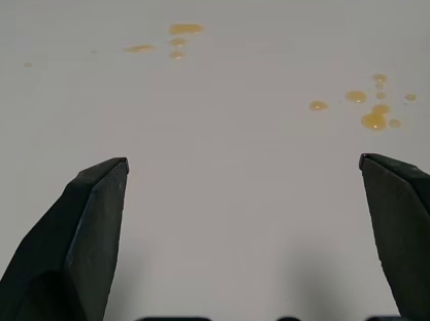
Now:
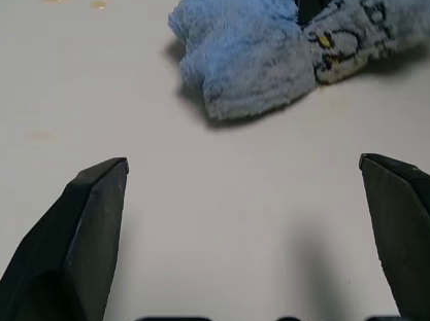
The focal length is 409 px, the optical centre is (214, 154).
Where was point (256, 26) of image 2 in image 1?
moved
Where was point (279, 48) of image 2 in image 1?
moved
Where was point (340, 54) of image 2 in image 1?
moved
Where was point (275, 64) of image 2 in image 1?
moved
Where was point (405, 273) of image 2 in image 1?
on the gripper
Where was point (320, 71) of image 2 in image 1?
moved
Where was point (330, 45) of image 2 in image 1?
moved
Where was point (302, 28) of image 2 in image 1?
moved
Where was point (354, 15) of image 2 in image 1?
moved
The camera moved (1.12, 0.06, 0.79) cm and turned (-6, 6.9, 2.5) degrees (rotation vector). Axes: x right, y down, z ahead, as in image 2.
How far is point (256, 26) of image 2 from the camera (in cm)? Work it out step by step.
Match in image 1: it moved, so can't triangulate
Depth ≈ 20.1 cm
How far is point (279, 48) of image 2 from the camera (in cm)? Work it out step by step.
Match in image 1: it moved, so can't triangulate
Depth ≈ 20.5 cm
